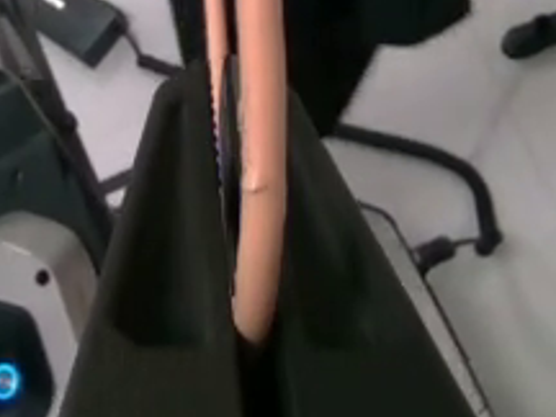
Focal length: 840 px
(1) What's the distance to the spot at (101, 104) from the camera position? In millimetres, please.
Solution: approximately 1269 mm
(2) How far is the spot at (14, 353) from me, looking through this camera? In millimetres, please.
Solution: approximately 387 mm
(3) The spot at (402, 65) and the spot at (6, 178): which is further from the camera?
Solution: the spot at (402, 65)
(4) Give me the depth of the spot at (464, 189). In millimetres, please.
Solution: approximately 1167 mm
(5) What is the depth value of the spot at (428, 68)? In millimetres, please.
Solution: approximately 1212 mm
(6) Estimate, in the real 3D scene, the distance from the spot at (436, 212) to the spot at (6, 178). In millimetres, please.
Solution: approximately 831 mm
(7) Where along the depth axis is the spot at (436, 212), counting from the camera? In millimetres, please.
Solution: approximately 1167 mm
